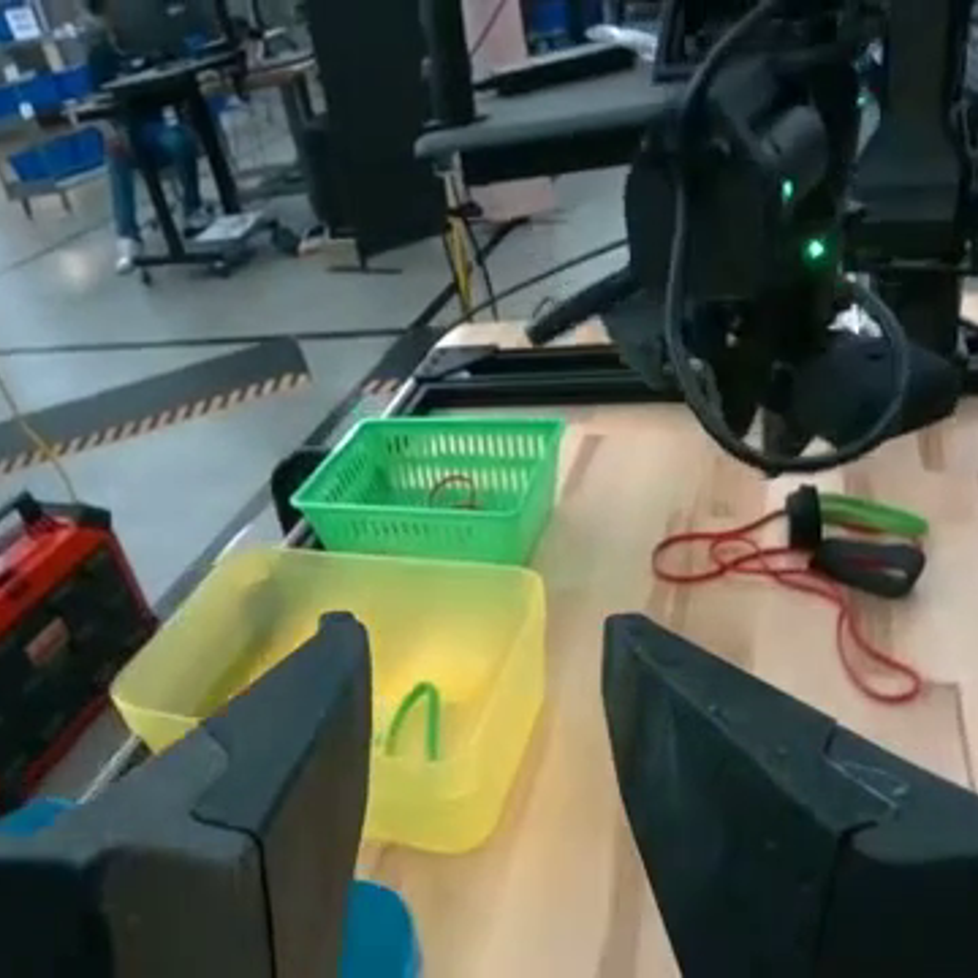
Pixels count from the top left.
**Question:** my fingertips and the blue basket near (378,922), less than 40 centimeters apart?
Options: Yes | No
**Answer:** Yes

